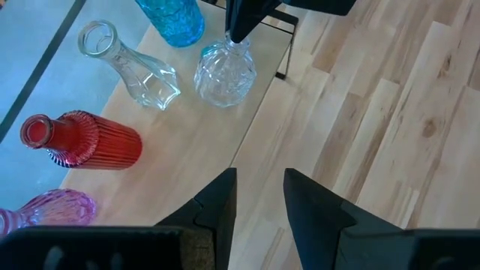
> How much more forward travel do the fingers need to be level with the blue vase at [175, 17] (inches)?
8.6in.
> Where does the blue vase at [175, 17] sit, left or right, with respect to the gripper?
Left.
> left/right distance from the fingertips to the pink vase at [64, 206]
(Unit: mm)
Left: 205mm.
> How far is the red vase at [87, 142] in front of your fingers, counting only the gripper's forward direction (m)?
0.121m.
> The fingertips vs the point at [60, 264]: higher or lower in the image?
Higher.
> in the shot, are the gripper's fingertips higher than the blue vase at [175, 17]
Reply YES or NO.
NO.
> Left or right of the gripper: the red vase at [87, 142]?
Left.
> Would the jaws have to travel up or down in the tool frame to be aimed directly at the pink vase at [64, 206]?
Down.
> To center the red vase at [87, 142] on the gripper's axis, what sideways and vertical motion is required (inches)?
Left: 6.3in; down: 1.1in.
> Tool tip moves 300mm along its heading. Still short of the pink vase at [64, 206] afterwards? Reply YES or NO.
NO.
